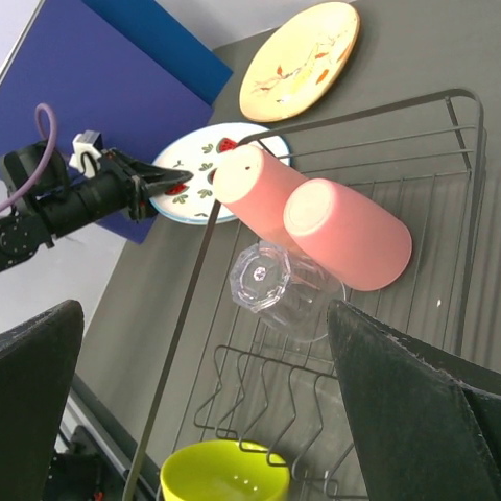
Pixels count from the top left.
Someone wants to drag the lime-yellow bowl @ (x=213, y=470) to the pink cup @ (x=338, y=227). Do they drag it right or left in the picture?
Right
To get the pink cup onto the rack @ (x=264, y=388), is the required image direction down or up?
Down
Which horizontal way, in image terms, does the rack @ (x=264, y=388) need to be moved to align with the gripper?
Left
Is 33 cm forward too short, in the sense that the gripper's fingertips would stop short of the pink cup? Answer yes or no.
No
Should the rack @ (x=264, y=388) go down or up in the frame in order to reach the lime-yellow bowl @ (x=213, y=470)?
Down
